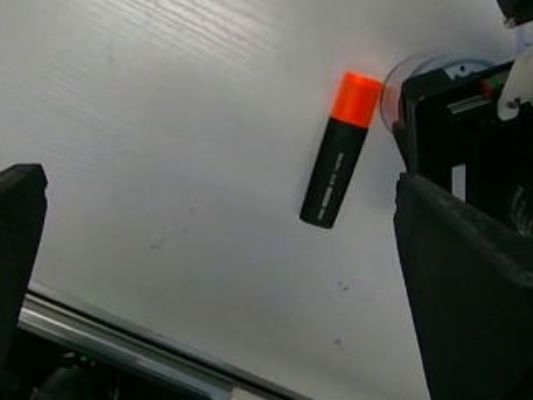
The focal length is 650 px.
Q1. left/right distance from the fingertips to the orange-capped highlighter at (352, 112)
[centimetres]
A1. Should be 7.7 centimetres to the right.

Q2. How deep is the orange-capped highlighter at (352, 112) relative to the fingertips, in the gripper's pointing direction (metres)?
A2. Around 0.188 metres forward.

